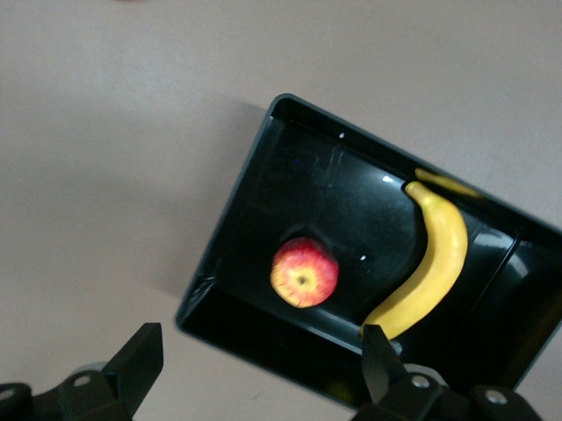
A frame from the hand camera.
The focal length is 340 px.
the small red apple - width ... 70 mm
